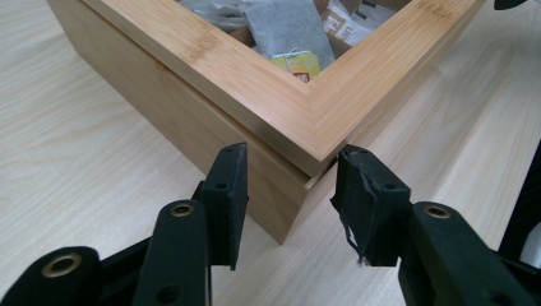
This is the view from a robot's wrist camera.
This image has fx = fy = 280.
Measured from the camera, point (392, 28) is 12.1cm away.
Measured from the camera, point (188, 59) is 10.5cm away.
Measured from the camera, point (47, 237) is 15.1cm away.
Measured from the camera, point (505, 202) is 18.8cm away.
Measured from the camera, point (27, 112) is 19.4cm away.
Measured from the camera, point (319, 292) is 14.8cm away.
